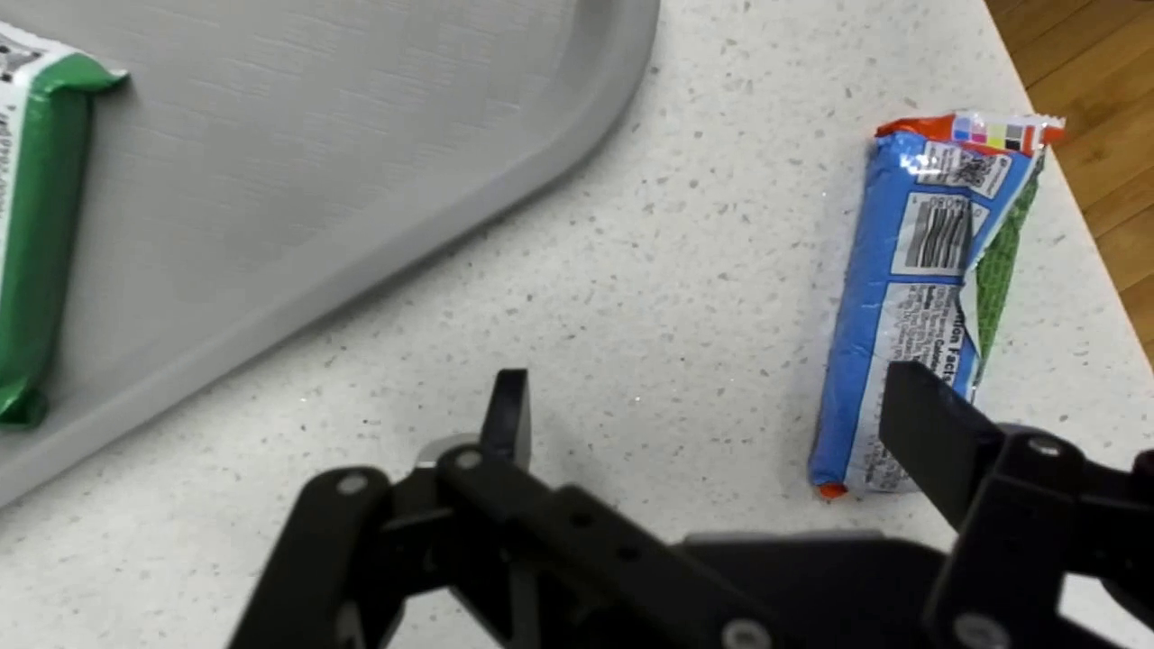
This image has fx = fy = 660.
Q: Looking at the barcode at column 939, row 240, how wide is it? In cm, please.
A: Roughly 1.6 cm
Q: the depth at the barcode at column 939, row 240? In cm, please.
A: Roughly 18.7 cm
